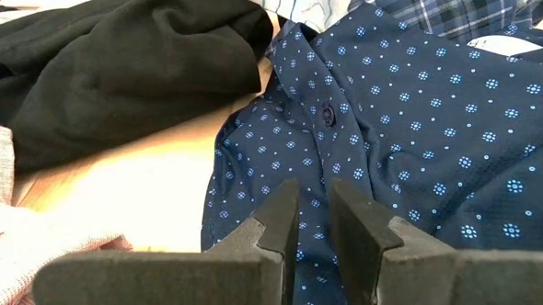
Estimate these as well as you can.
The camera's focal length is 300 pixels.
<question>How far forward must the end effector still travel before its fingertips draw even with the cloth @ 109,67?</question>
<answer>That'd be 0.095 m.</answer>
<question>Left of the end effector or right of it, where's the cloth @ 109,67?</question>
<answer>Left, as far as I can tell.</answer>
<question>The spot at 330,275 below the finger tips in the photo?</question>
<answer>Yes.</answer>
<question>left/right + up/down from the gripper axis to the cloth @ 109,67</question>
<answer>Go 0.119 m left and 0.033 m up.</answer>
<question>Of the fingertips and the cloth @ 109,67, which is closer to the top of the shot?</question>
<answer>The cloth @ 109,67 is nearer the top of the shot than the fingertips.</answer>
